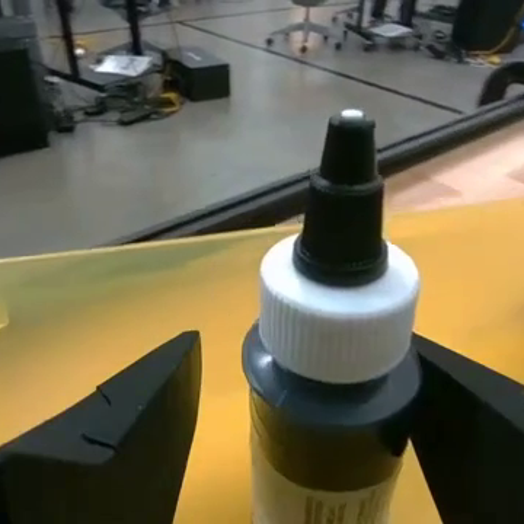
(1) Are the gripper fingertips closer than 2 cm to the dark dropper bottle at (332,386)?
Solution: no
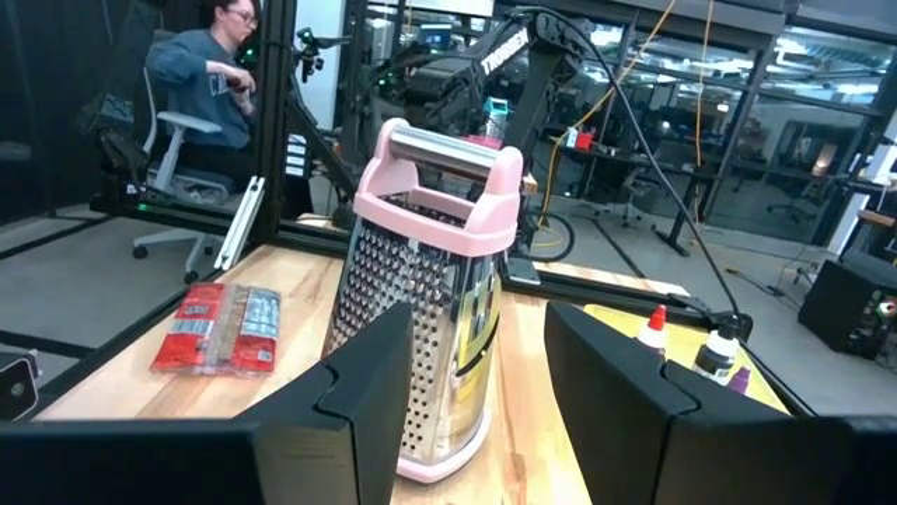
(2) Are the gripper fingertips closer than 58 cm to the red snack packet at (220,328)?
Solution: yes
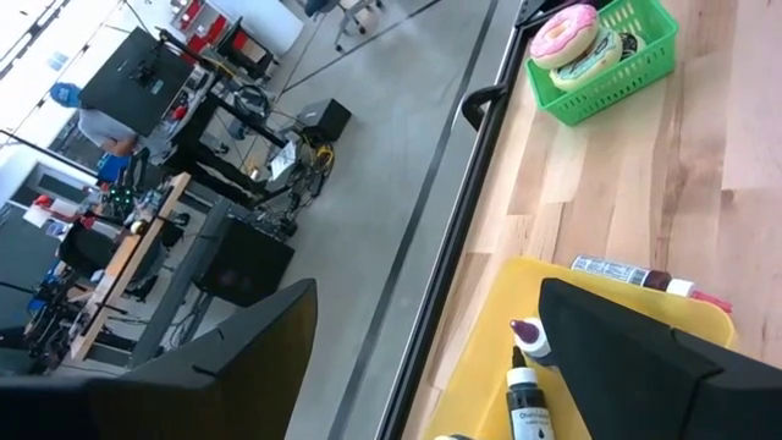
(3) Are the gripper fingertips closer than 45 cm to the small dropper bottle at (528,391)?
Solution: yes
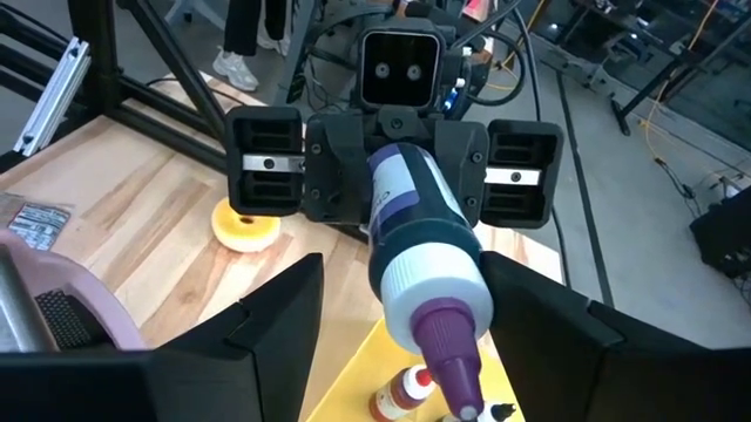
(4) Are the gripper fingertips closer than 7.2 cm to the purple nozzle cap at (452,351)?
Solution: yes
